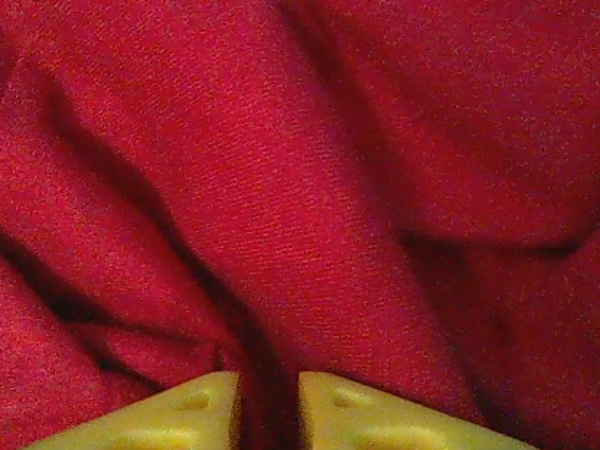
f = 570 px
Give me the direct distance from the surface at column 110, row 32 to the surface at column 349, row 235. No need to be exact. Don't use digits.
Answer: two inches
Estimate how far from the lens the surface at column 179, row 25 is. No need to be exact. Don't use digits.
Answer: four inches
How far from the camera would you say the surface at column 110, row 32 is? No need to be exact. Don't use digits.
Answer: four inches
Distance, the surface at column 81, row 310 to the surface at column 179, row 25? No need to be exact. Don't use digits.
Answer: two inches
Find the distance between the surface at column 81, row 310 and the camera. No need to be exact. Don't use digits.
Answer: four inches
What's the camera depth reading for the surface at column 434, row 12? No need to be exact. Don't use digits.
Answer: four inches
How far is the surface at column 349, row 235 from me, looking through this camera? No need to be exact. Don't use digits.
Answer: three inches
